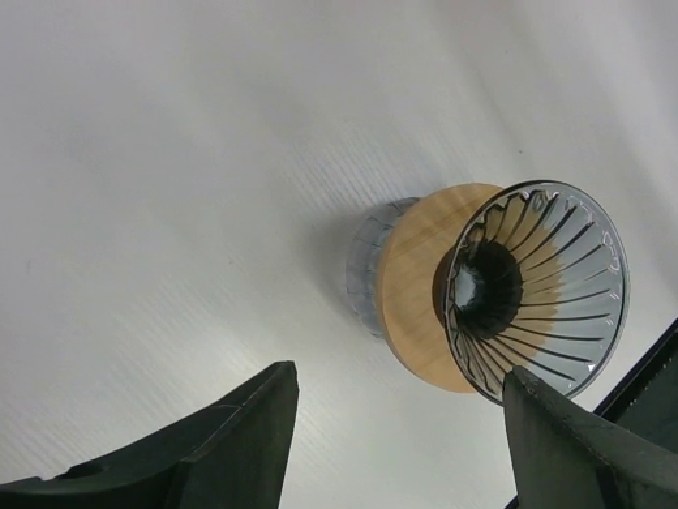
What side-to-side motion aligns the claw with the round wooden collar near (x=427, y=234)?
right 1.5 centimeters
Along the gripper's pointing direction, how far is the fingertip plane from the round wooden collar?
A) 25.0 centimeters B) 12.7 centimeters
B
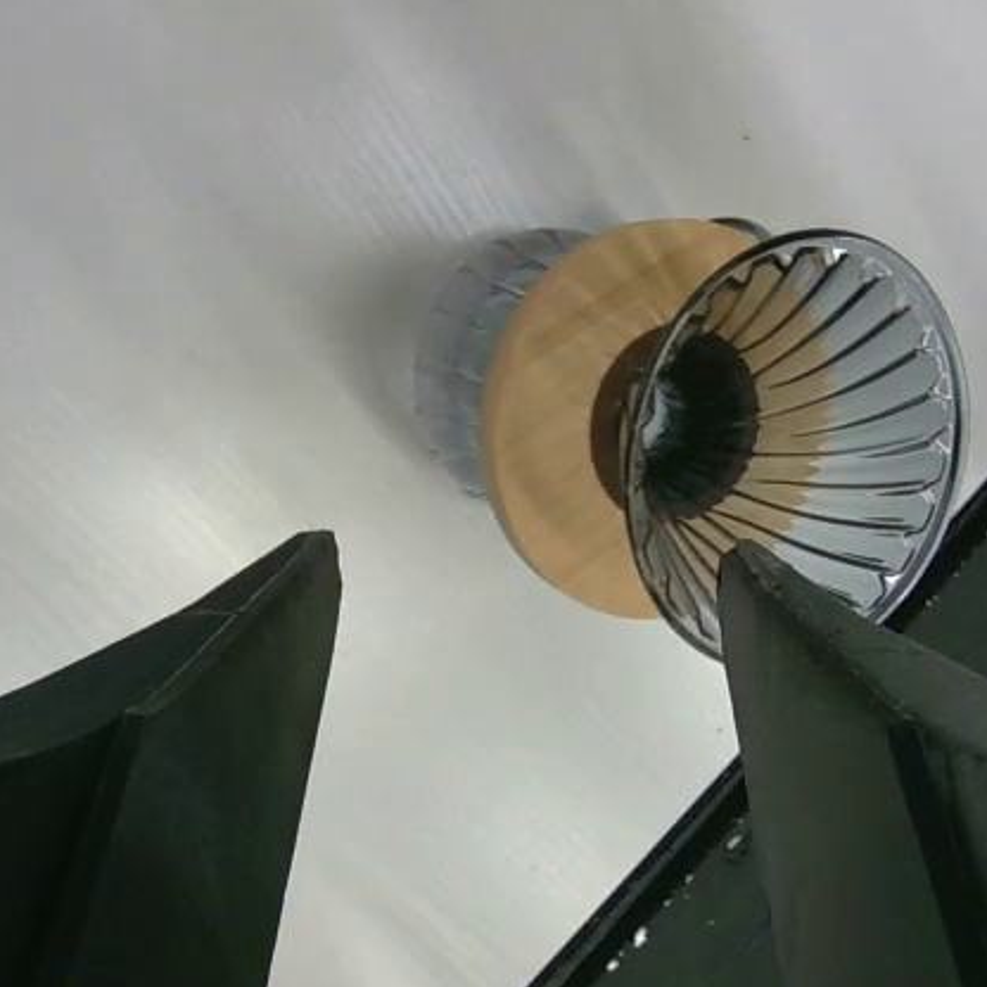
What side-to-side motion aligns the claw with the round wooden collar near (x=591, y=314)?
right 1.8 centimeters
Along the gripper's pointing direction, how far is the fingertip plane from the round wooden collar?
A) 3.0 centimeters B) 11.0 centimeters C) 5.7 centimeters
B
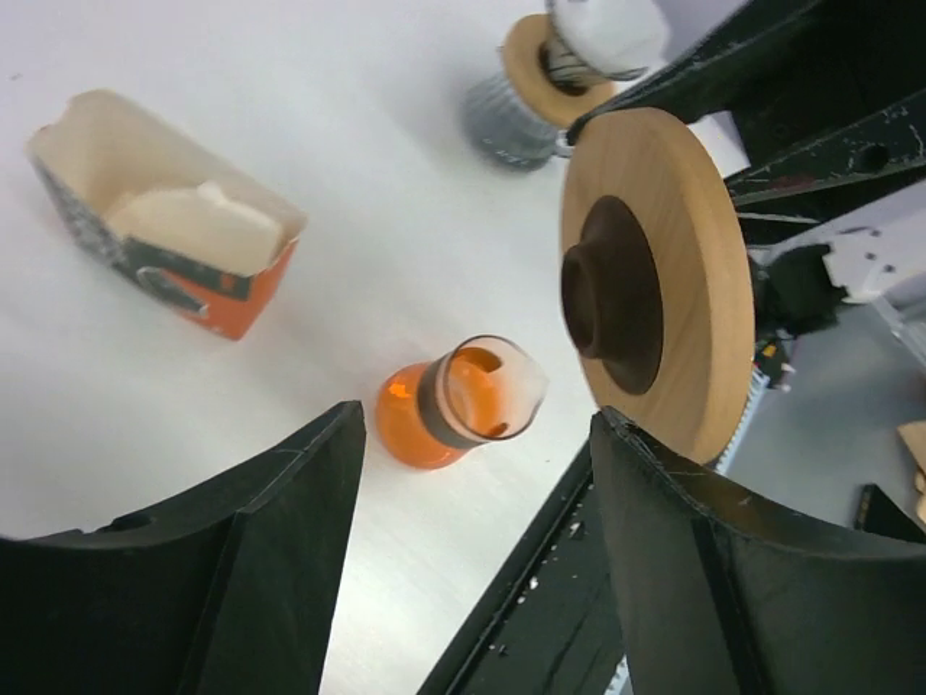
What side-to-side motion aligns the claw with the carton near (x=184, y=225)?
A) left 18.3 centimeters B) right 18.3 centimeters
A
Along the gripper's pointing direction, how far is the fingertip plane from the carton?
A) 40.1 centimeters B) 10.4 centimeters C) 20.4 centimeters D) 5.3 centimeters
C
